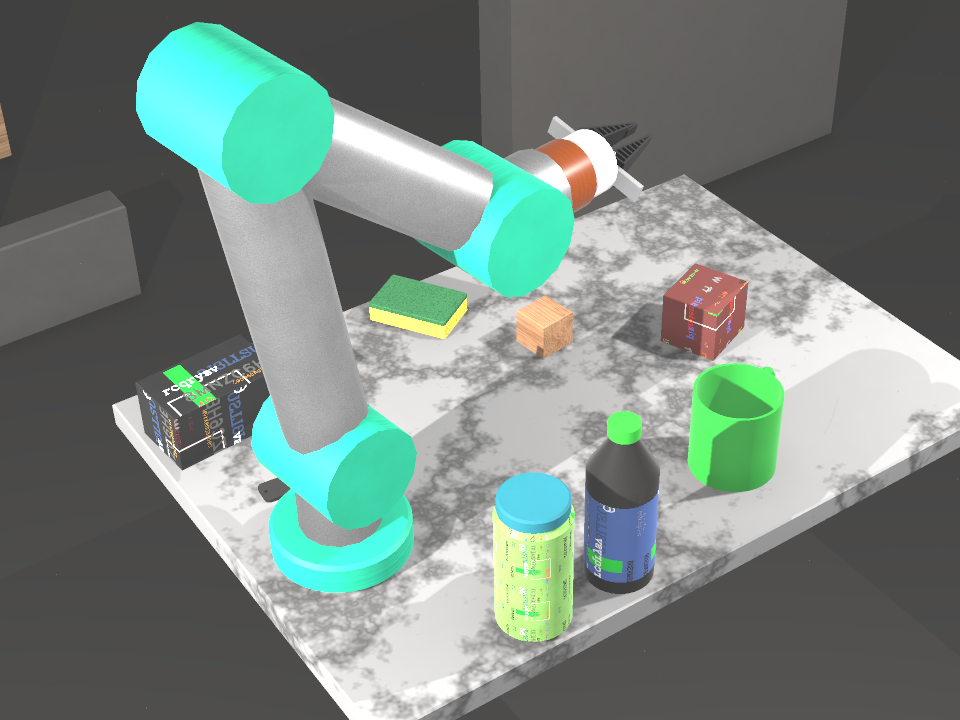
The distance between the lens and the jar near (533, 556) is 4.7 ft.
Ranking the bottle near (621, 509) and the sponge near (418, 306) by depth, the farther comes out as the sponge.
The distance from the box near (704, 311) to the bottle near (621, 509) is 1.2 ft.
